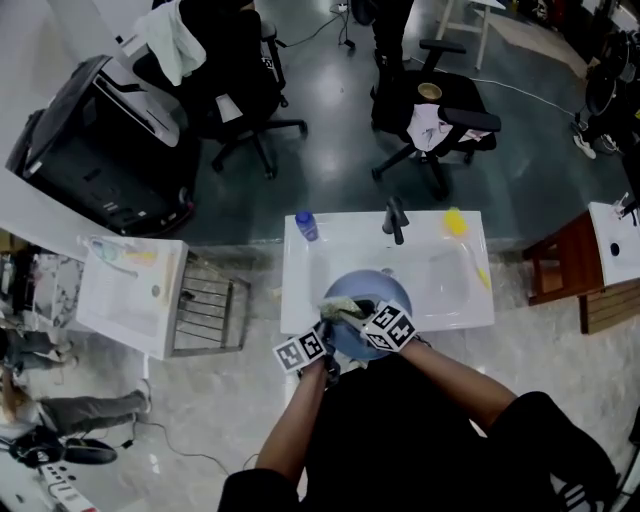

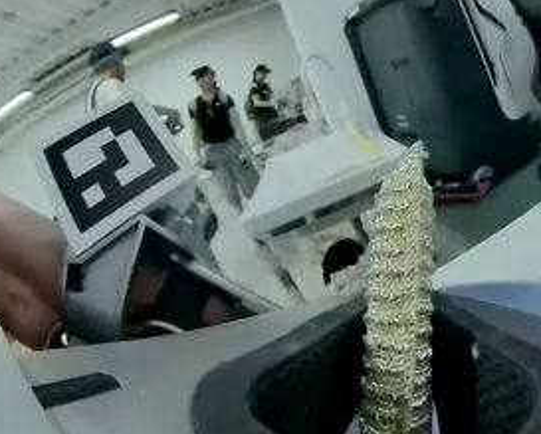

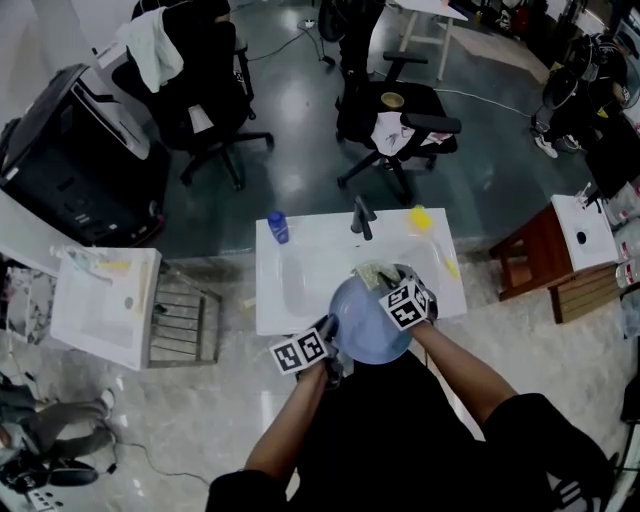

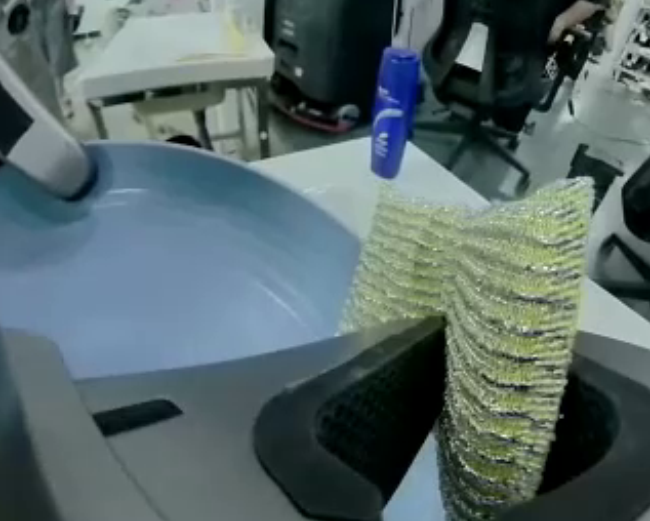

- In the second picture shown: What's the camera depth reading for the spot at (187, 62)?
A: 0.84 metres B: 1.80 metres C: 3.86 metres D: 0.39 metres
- C: 3.86 metres
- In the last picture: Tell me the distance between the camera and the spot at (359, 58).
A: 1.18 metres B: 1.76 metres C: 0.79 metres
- A: 1.18 metres
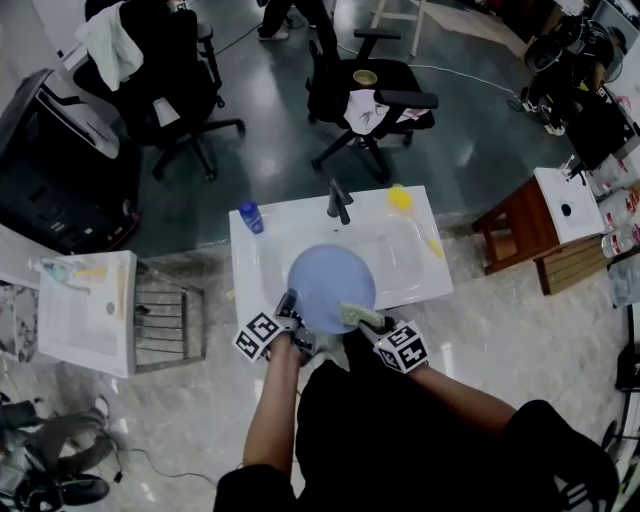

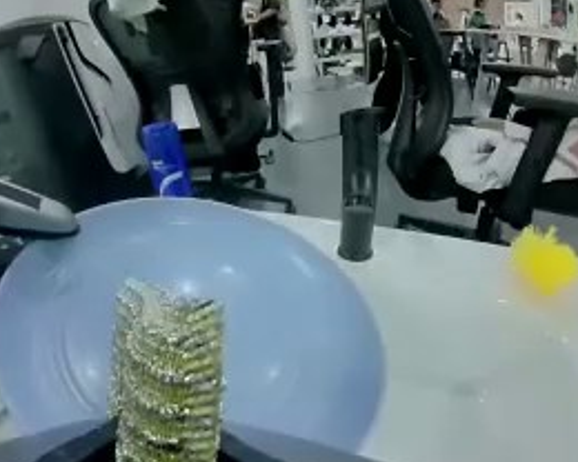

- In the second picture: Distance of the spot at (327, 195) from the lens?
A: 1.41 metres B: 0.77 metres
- B: 0.77 metres
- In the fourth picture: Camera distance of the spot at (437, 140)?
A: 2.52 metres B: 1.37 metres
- B: 1.37 metres
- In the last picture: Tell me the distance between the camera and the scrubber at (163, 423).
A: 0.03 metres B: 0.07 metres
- B: 0.07 metres
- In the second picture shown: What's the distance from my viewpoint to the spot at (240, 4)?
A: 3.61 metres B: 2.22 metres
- A: 3.61 metres
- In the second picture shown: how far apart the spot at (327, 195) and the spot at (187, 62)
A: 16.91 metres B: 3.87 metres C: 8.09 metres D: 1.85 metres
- B: 3.87 metres
